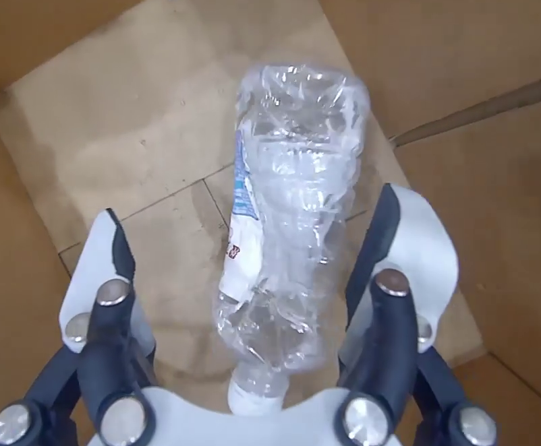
<question>At what distance from the camera does pixel column 425, row 320 appear (cm)? Reply in plain English.</question>
<answer>Roughly 8.3 centimetres.</answer>
<question>Give me the range from the camera to pixel column 247, row 55. Answer in cm. Reply in plain English.</question>
<answer>Around 19.4 centimetres.</answer>
<question>Depth-wise, pixel column 414, row 34 or pixel column 245, row 370: which comes first? Reply in plain English.</question>
<answer>pixel column 414, row 34</answer>
